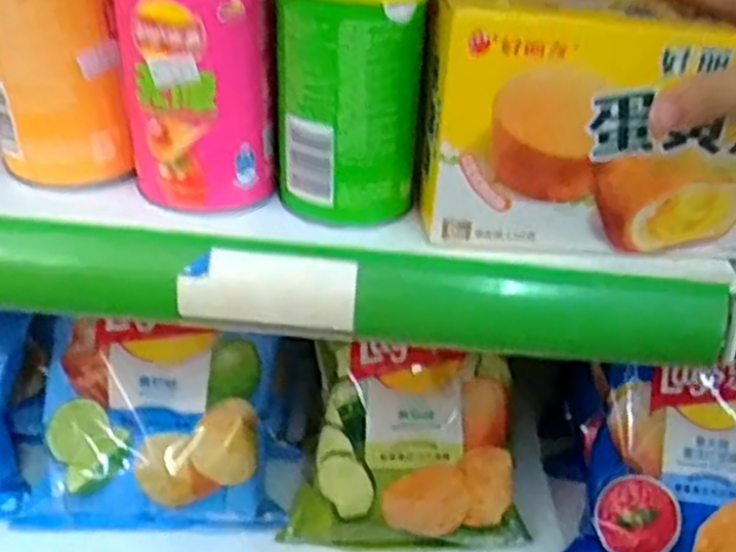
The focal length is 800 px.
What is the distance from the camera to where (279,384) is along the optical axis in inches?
23.49

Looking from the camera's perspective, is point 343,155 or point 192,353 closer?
point 343,155

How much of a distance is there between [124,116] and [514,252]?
197mm

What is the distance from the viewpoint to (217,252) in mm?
371

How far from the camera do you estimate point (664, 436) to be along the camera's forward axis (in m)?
0.491

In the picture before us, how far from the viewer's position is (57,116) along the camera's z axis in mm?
386

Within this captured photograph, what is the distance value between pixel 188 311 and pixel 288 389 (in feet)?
0.804

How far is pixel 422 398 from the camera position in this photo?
505mm

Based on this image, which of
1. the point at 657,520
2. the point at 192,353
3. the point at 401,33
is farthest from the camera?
the point at 192,353

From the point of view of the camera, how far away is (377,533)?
20.26 inches

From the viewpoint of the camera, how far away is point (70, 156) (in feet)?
1.315

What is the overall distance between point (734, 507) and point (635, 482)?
0.210 feet

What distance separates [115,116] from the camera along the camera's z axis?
39.7cm

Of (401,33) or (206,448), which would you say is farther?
(206,448)

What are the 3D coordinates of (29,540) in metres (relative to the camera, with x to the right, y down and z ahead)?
(-0.221, 0.174, 0.540)

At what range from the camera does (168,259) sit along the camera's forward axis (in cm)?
37.3

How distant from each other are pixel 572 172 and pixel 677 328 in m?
0.092

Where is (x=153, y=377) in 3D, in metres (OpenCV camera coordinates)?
(-0.138, 0.066, 0.532)

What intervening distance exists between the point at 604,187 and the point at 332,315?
0.139 meters

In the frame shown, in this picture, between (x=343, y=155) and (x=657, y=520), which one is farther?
(x=657, y=520)

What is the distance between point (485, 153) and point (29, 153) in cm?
21.5

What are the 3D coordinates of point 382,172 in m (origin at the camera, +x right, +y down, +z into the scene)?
(0.008, -0.048, 0.379)

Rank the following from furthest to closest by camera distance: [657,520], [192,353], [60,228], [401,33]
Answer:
[192,353] > [657,520] > [60,228] > [401,33]
